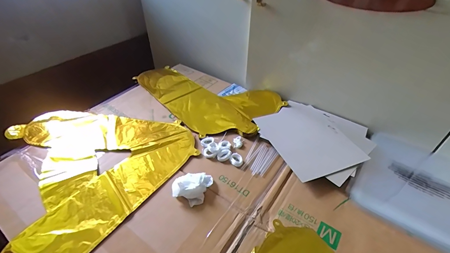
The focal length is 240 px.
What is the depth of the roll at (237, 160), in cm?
47.9
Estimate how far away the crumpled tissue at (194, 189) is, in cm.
42.2
